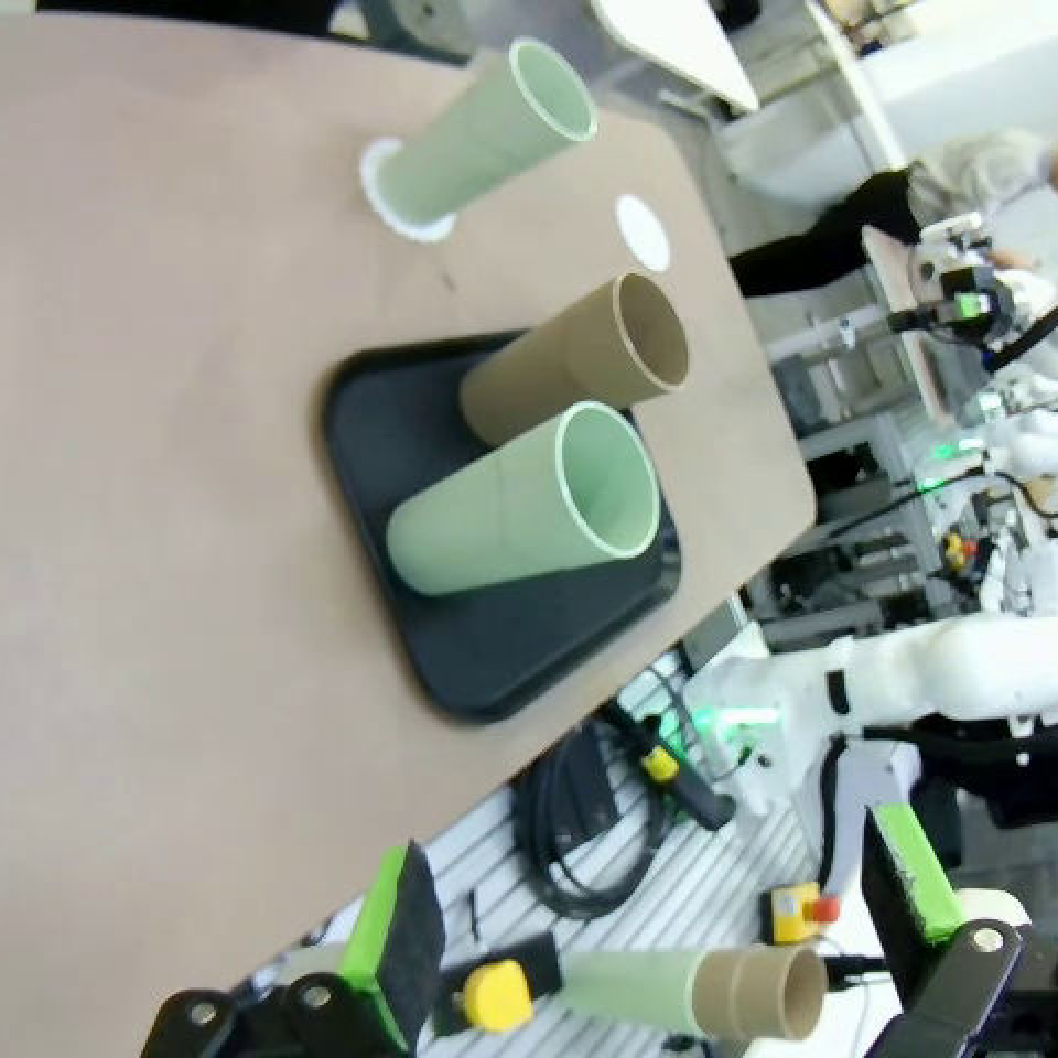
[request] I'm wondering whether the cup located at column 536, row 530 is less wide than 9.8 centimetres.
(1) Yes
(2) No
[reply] 1
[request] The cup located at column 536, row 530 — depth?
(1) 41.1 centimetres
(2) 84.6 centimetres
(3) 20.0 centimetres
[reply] 1
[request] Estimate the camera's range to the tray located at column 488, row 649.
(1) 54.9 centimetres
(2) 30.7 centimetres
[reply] 1
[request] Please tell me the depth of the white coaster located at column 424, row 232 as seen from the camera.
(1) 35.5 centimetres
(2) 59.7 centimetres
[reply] 2
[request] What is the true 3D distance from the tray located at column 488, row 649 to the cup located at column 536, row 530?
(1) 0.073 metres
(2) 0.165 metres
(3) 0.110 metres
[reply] 2
